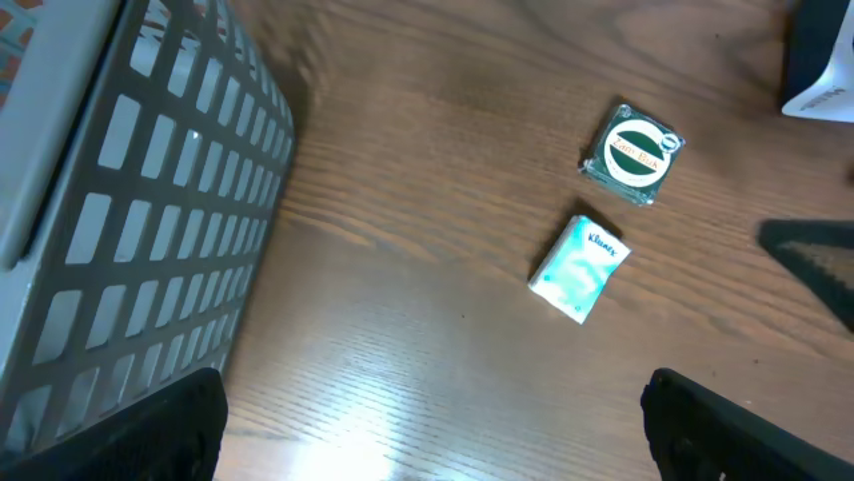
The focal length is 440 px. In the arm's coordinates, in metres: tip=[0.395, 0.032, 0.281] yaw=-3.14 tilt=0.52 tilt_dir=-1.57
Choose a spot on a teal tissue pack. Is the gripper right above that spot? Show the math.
Teal tissue pack: pixel (589, 253)
Where the gripper would land: (429, 301)
Offset right in the image ≈ 0.128 m
Offset up in the image ≈ 0.043 m
Image right, in the arm's axes = (cos(yaw), sin(yaw)) = (cos(-3.14), sin(-3.14)) = (-1.000, -0.002)
Image up, in the arm's axes = (-sin(yaw), cos(yaw)) = (0.002, -1.000)
Move = offset right × image right + offset up × image up = 0.128 × (-1.000, -0.002) + 0.043 × (0.002, -1.000) = (-0.128, -0.043) m
Target = tip + move = (0.395, 0.032) + (-0.128, -0.043) = (0.267, -0.011) m
Distance to move = √((-0.128)² + (-0.043)²) = 0.135 m
Lined up (within 0.02 m)? 0.135 ≥ 0.02, so no
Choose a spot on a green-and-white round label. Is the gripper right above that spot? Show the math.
Green-and-white round label: pixel (638, 146)
Where the gripper would land: (429, 301)
Offset right in the image ≈ 0.173 m
Offset up in the image ≈ 0.133 m
Image right, in the arm's axes = (cos(yaw), sin(yaw)) = (cos(-3.14), sin(-3.14)) = (-1.000, -0.002)
Image up, in the arm's axes = (-sin(yaw), cos(yaw)) = (0.002, -1.000)
Move = offset right × image right + offset up × image up = 0.173 × (-1.000, -0.002) + 0.133 × (0.002, -1.000) = (-0.173, -0.133) m
Target = tip + move = (0.395, 0.032) + (-0.173, -0.133) = (0.222, -0.101) m
Distance to move = √((-0.173)² + (-0.133)²) = 0.218 m
Lined up (within 0.02 m)? 0.218 ≥ 0.02, so no
